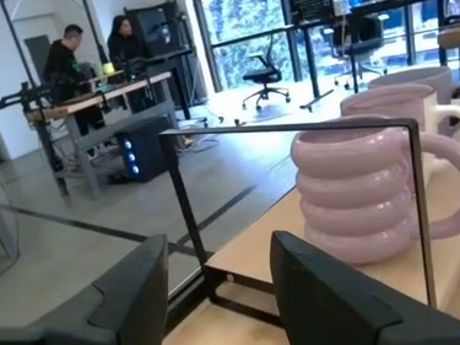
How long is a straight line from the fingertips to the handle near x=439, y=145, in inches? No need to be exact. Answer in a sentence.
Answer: Measured from the fingertips, the handle near x=439, y=145 is 9 in away.
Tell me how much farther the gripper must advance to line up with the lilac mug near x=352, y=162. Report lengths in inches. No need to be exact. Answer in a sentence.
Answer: The lilac mug near x=352, y=162 lies ahead of the gripper tips, along the gripper axis, by 7 in.
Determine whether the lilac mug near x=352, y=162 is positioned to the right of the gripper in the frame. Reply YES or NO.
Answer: YES.
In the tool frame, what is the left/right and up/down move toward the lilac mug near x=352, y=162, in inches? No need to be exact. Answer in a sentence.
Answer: To line the gripper up with the lilac mug near x=352, y=162 in its own frame, it should move 4 in to the right and 1 in down.
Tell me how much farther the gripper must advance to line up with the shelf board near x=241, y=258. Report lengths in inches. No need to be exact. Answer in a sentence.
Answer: In the gripper's forward direction, the gap from the tips to the shelf board near x=241, y=258 measures 9 in.
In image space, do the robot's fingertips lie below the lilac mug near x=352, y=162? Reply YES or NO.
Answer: YES.
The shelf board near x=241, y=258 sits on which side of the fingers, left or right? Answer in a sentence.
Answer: Relative to the gripper, the shelf board near x=241, y=258 is on the right.
